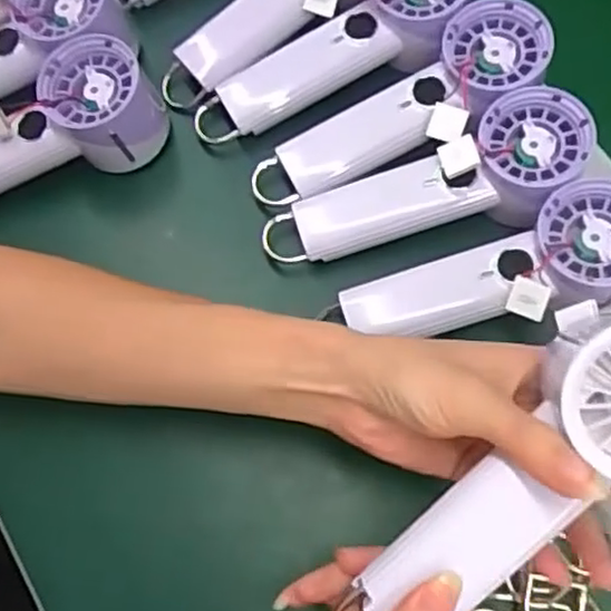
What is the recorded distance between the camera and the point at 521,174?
42.4 cm

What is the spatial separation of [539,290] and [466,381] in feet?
0.370

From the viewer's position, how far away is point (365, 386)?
33.3cm

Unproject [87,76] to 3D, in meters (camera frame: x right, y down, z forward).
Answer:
(-0.130, -0.136, 0.437)

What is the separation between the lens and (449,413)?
30.9 cm

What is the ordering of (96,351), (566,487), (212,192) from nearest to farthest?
1. (566,487)
2. (96,351)
3. (212,192)

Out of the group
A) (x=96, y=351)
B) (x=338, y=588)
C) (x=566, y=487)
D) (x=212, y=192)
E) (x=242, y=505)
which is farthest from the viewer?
(x=212, y=192)

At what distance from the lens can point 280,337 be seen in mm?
355

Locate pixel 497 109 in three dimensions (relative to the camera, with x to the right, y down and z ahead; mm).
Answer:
(110, -112, 429)

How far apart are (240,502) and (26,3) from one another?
0.334 meters

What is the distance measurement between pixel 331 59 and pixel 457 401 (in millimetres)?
254

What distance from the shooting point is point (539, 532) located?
0.954 feet

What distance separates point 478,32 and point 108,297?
0.271m

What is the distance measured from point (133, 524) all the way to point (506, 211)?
29.3cm

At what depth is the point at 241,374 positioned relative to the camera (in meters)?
0.354

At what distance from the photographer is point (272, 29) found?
47.9 cm

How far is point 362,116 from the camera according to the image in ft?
1.502

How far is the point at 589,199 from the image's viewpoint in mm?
413

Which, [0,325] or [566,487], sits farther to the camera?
[0,325]

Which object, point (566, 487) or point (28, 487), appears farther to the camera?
point (28, 487)

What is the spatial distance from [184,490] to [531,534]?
218mm

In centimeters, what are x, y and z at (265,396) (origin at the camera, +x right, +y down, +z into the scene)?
(-1.9, 4.4, 35.6)

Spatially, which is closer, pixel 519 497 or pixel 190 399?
pixel 519 497
